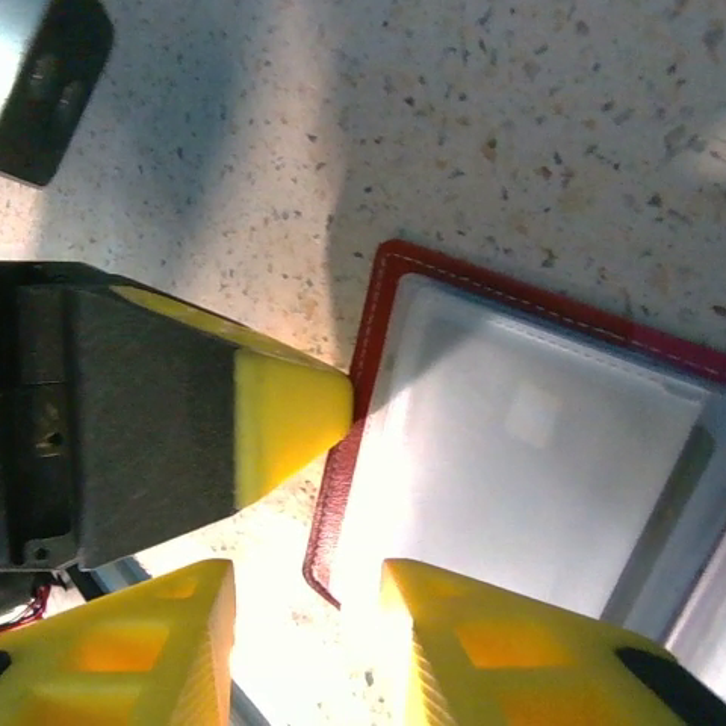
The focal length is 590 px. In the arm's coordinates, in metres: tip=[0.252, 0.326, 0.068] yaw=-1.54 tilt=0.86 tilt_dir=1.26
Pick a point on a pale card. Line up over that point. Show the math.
Pale card: pixel (524, 454)
Going straight down, the gripper lands at: (467, 503)
Gap right in the picture ≈ 0.011 m
Gap up in the picture ≈ 0.014 m
Picture right, in the arm's axes = (cos(yaw), sin(yaw)) = (cos(-1.54), sin(-1.54)) = (0.031, -1.000)
Picture up, in the arm's axes = (-sin(yaw), cos(yaw)) = (1.000, 0.031)
Move = gap right × picture right + gap up × picture up = 0.011 × (0.031, -1.000) + 0.014 × (1.000, 0.031) = (0.014, -0.011) m
New position = tip + move = (0.252, 0.326) + (0.014, -0.011) = (0.266, 0.315) m
Distance to move = √(0.014² + (-0.011)²) = 0.018 m
Lined up already (within 0.02 m)? 0.018 < 0.02, so yes
